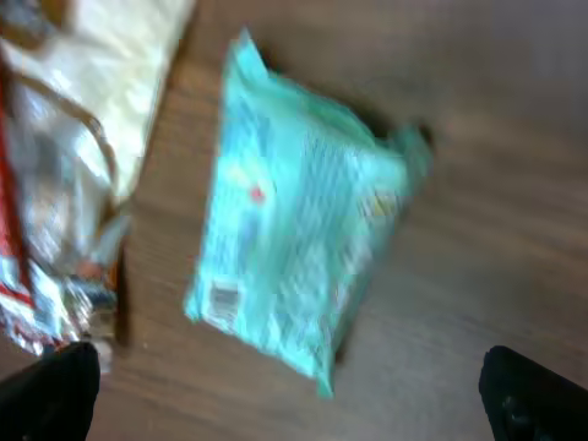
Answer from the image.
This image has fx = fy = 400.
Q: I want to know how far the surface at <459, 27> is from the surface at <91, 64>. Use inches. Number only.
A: 5.4
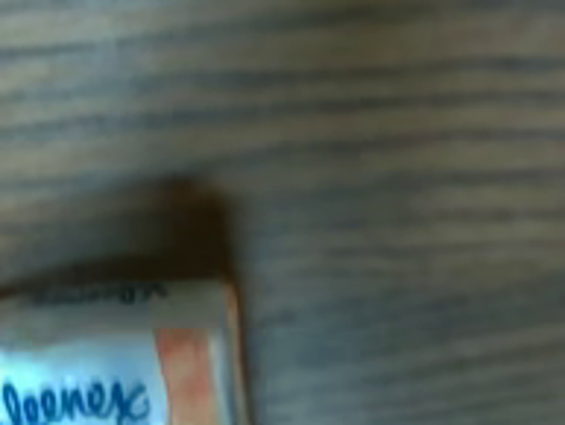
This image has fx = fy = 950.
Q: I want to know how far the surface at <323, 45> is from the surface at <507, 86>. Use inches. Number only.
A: 1.1
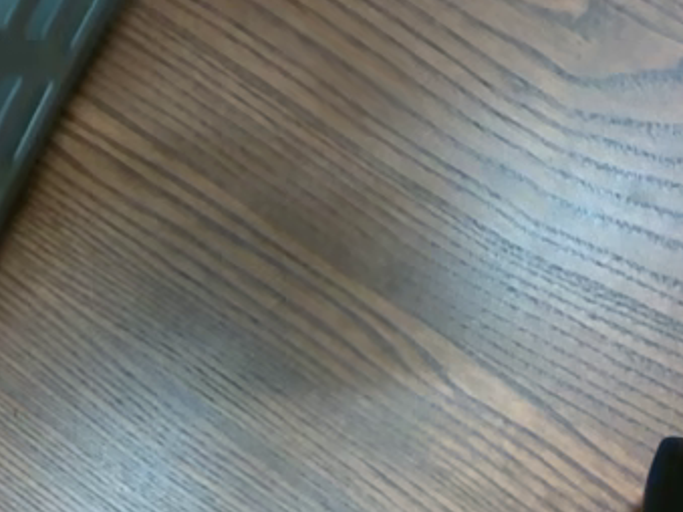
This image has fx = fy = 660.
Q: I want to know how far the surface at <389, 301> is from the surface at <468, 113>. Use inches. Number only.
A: 2.8
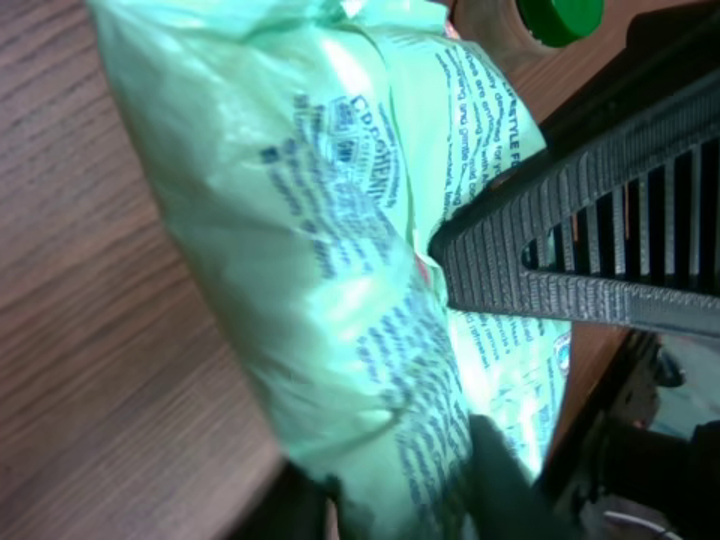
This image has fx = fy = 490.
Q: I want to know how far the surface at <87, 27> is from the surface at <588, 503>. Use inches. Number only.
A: 19.0
